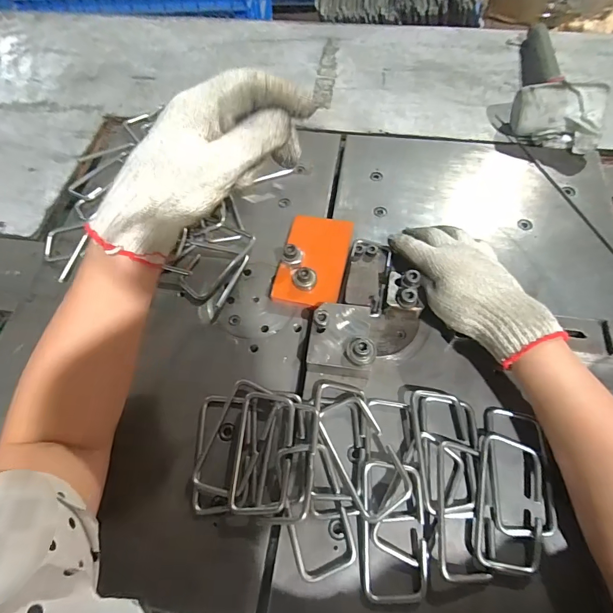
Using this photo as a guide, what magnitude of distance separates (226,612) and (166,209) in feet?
1.068

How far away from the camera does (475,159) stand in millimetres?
527

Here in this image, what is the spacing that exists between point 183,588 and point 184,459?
0.340 ft

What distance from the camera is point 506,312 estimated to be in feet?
1.078

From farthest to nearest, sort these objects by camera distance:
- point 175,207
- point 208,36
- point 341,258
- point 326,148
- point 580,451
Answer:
point 208,36 > point 326,148 > point 341,258 > point 580,451 > point 175,207

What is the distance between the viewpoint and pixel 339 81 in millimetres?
630

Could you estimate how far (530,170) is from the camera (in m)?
0.505

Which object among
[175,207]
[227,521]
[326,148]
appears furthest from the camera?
[326,148]

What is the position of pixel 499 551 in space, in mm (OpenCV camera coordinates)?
(161, 204, 309)

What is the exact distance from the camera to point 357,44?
68.3 cm

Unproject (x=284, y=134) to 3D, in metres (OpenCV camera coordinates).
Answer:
(-0.015, -0.119, 0.255)

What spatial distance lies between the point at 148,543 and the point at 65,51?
862mm

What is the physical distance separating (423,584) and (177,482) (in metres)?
0.231

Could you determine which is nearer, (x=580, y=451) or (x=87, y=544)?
(x=87, y=544)

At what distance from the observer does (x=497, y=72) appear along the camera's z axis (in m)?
0.627

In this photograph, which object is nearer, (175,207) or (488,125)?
(175,207)

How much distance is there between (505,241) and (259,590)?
18.05 inches

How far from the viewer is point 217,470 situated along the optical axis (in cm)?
35.2

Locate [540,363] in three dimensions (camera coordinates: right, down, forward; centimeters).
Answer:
(19.6, 4.8, 31.0)

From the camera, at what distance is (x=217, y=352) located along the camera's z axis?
0.408 meters

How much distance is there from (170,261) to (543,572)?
0.483m

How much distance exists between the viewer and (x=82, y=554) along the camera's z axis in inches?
10.07

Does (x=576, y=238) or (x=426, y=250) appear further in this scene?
(x=576, y=238)
